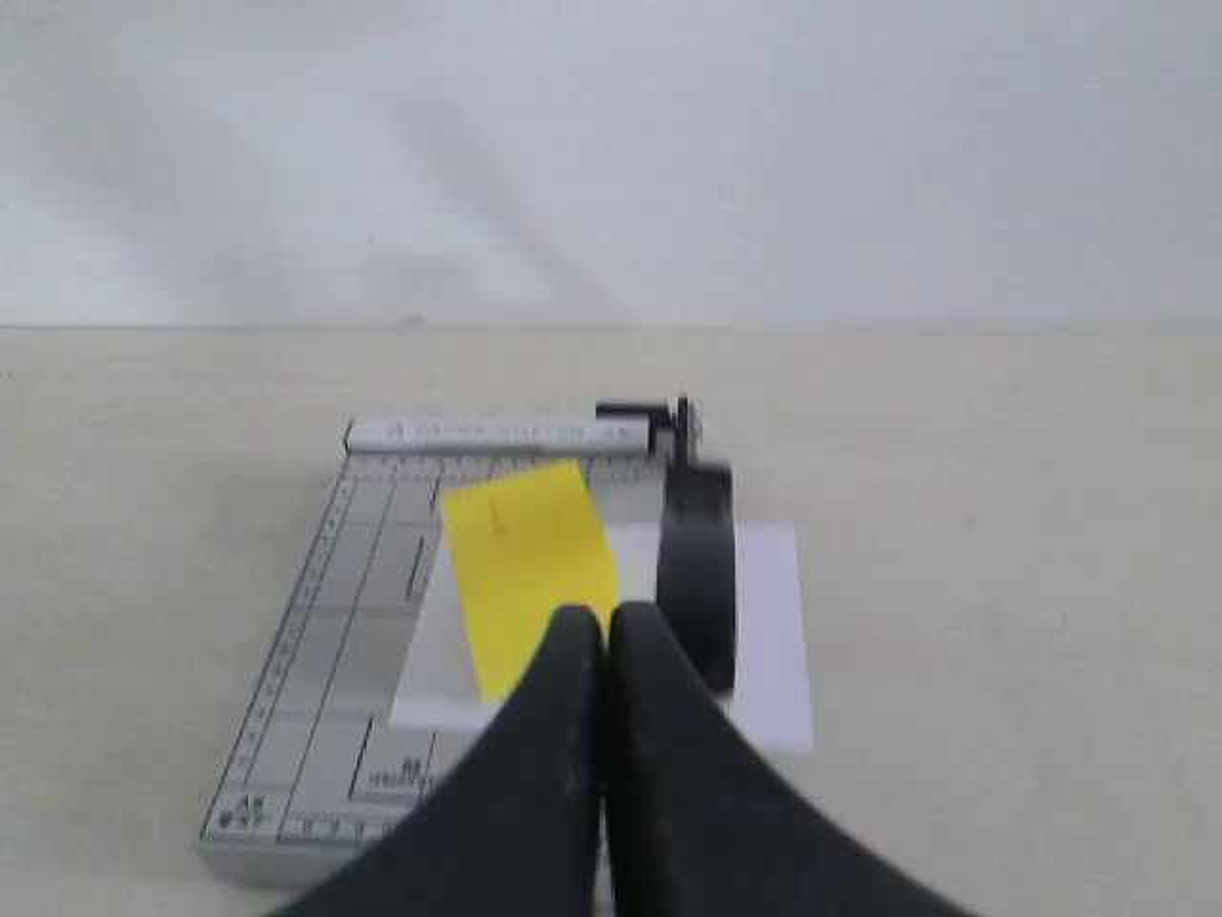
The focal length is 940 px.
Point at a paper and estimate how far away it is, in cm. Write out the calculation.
Pixel: (524, 533)
Edges: (461, 596), (613, 560)
Apparent span = √((613 − 461)² + (596 − 560)²) = 156 px
Physical span ≈ 5.9 cm
Distance from the camera = focal length × physical span ÷ apparent span = 940 × 5.9 ÷ 156 = 35.6 cm
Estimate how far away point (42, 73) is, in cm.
53.2
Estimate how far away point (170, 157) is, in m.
0.562
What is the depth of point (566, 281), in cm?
59.9
